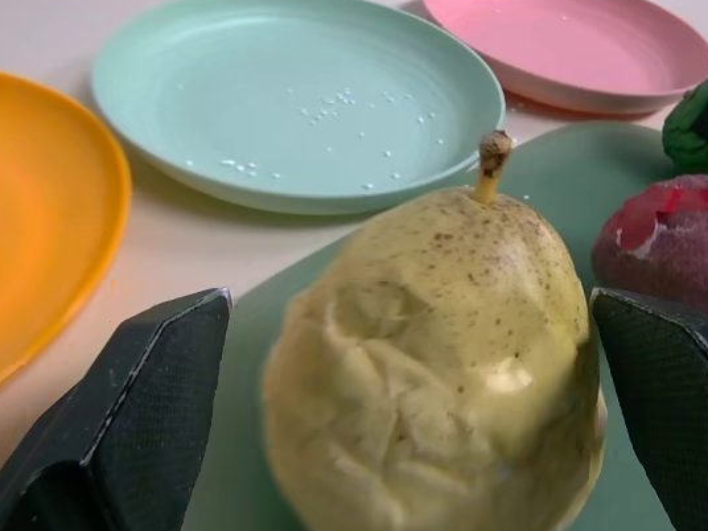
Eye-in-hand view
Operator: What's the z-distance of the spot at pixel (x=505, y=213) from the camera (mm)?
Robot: approx. 92 mm
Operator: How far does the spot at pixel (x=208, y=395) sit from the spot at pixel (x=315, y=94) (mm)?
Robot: approx. 220 mm
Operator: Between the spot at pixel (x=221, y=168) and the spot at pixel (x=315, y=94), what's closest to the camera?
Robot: the spot at pixel (x=221, y=168)
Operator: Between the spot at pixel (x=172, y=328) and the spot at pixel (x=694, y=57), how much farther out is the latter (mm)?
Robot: approx. 262 mm
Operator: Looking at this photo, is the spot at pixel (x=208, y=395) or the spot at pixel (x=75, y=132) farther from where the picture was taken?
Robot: the spot at pixel (x=75, y=132)
